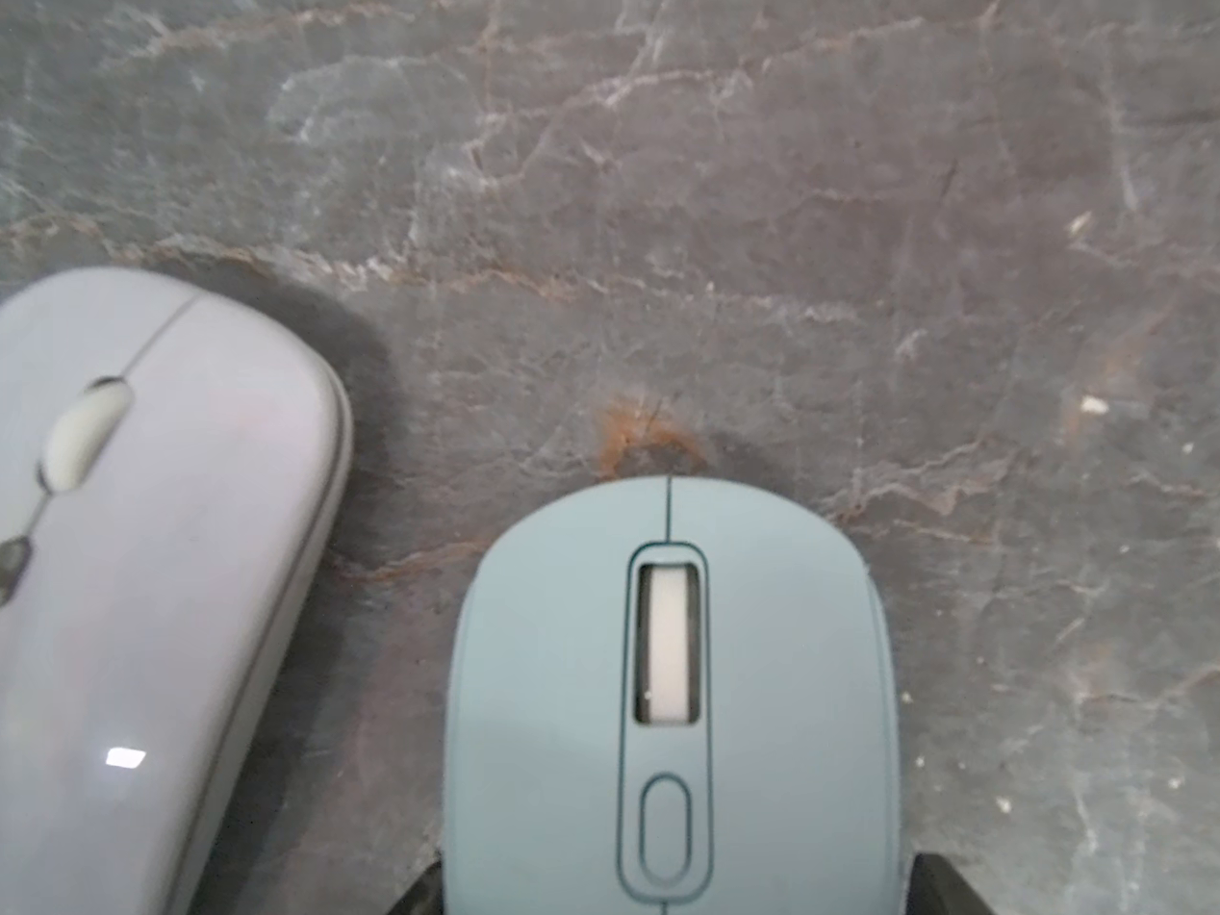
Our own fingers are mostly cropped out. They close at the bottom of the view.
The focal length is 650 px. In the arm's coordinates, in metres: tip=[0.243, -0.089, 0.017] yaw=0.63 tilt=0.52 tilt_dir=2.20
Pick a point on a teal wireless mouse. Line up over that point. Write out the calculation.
Teal wireless mouse: at (671, 781)
Where the gripper would land: (678, 904)
Offset right in the picture: about -0.001 m
Offset up in the picture: about 0.024 m
Picture right, in the arm's axes = (cos(yaw), sin(yaw)) = (cos(0.63), sin(0.63)) = (0.808, 0.589)
Picture up, in the arm's axes = (-sin(yaw), cos(yaw)) = (-0.589, 0.808)
Move = offset right * picture right + offset up * picture up = -0.001 * (0.808, 0.589) + 0.024 * (-0.589, 0.808) = (-0.015, 0.019) m
Target = tip + move = (0.243, -0.089) + (-0.015, 0.019) = (0.228, -0.070) m
Length of the move = sqrt((-0.015)^2 + 0.019^2) = 0.024 m
Lined up already (within 0.02 m)? 0.024 >= 0.02, so no
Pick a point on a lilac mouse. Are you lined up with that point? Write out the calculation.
Lilac mouse: at (55, 662)
Where the gripper would land: (678, 904)
Offset right in the picture: about -0.081 m
Offset up in the picture: about 0.035 m
Picture right, in the arm's axes = (cos(yaw), sin(yaw)) = (cos(0.63), sin(0.63)) = (0.808, 0.589)
Picture up, in the arm's axes = (-sin(yaw), cos(yaw)) = (-0.589, 0.808)
Move = offset right * picture right + offset up * picture up = -0.081 * (0.808, 0.589) + 0.035 * (-0.589, 0.808) = (-0.086, -0.019) m
Target = tip + move = (0.243, -0.089) + (-0.086, -0.019) = (0.157, -0.108) m
Length of the move = sqrt((-0.086)^2 + (-0.019)^2) = 0.088 m
Lined up (within 0.02 m)? 0.088 >= 0.02, so no
